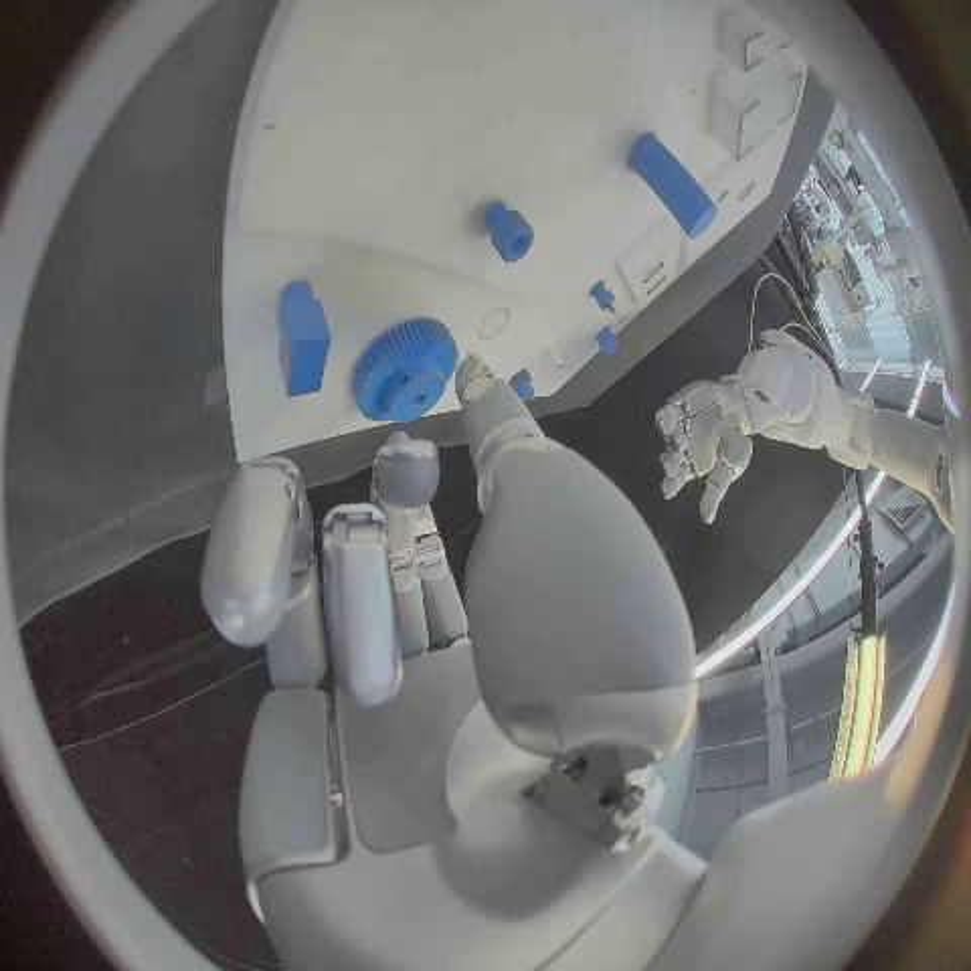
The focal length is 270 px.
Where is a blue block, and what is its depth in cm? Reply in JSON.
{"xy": [304, 334], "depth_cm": 6.4}
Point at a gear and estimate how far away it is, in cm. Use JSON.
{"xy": [403, 375], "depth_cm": 12.3}
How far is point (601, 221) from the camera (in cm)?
10.6
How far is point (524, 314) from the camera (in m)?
0.169
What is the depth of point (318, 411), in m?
0.132
